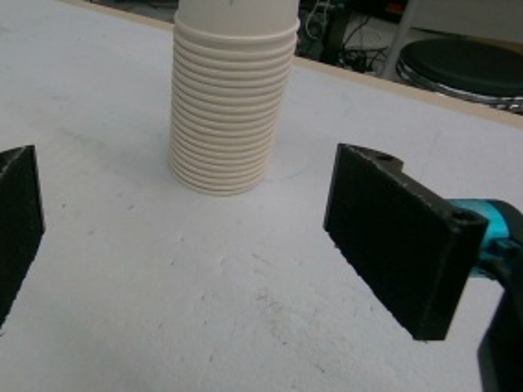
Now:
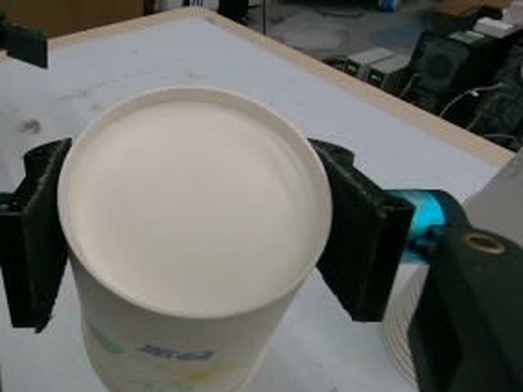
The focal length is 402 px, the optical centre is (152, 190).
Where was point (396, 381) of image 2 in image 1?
[179, 192]
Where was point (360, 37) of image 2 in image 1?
hidden
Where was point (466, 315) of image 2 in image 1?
on the gripper
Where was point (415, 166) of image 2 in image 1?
hidden
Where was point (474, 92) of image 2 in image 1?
hidden
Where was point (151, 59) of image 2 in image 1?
out of view
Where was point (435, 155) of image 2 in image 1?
hidden
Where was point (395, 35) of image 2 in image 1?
hidden
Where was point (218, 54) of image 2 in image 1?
[28, 12]
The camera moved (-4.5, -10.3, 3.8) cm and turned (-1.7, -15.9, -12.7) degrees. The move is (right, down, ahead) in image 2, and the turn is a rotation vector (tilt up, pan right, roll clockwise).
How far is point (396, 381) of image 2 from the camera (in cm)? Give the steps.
Match in image 1: (179, 192)
Lens distortion: small
Corrected for the turn = (179, 192) rotated by (1.7, 15.9, 12.7) degrees = (295, 199)
Shift in y = 199 - 381 = -182 px
Pixels from centre = 199 - 190 = 9 px
Depth = (focal length · move down - pixels from centre · move ahead) / shift = (402 · (-10.3) - 9 · 3.8) / (-182) = (-4140.6 - 34.2) / (-182) = -4174.8 / (-182) = 22.9 cm
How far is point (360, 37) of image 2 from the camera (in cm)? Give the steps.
Match in image 1: hidden, so can't triangulate
Depth by eye ≈ 218.7 cm
